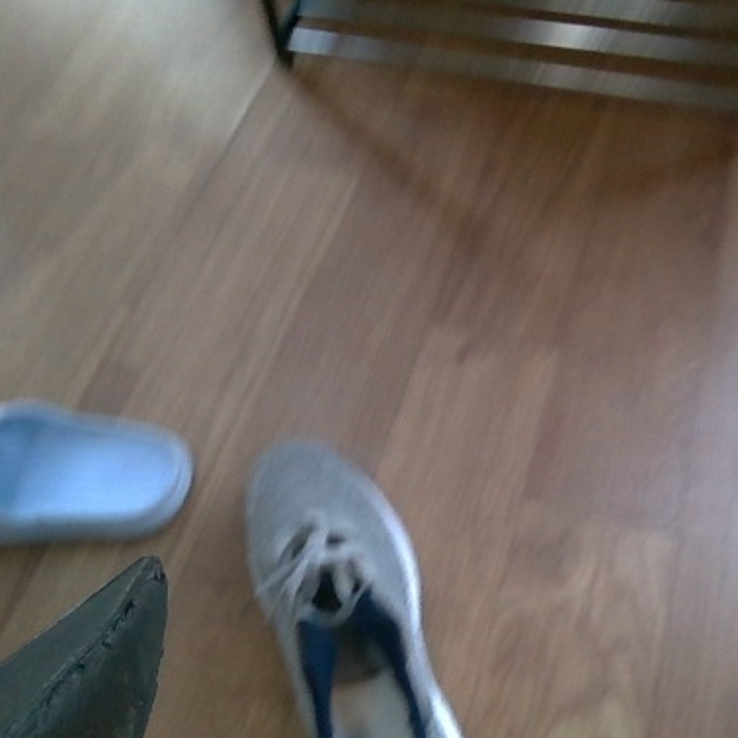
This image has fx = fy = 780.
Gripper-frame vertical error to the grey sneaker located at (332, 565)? down: 222 millimetres
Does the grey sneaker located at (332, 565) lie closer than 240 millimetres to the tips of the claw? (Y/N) N
